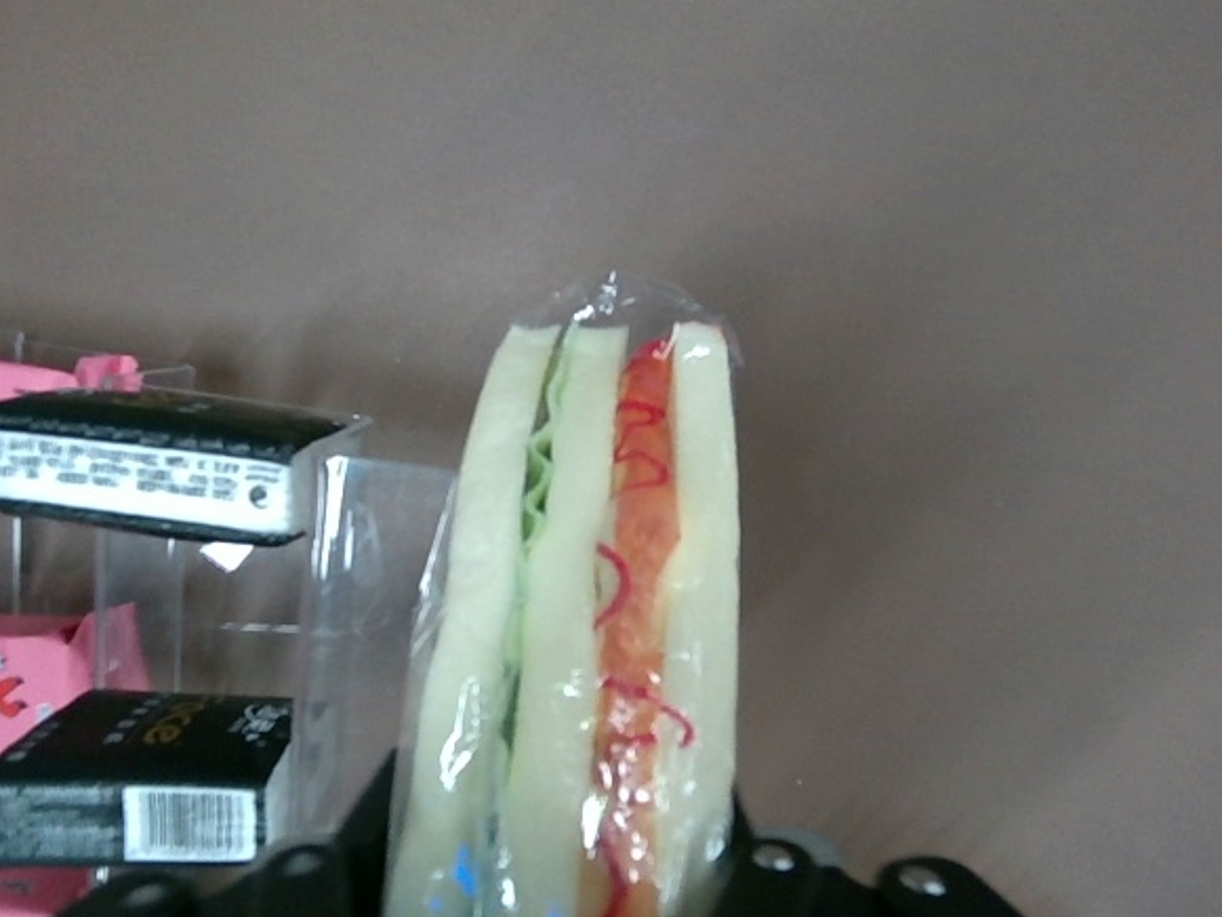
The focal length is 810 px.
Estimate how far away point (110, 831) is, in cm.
20.2
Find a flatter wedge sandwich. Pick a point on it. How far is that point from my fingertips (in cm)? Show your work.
Where the fingertips would meet: pixel (562, 778), depth: about 15.5 cm
Flatter wedge sandwich: pixel (564, 829), depth: about 10.8 cm
Forward = object depth - fingertip depth = 10.8 - 15.5 = -4.7 cm
Right of the fingertips: about 0.3 cm
Down from the fingertips: about -0.9 cm
Straight-line distance = sqrt(forward^2 + right^2 + down^2) = sqrt((-4.7)^2 + 0.3^2 + (-0.9)^2) = 4.8 cm
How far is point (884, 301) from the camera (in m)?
0.326
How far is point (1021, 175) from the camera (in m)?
0.318
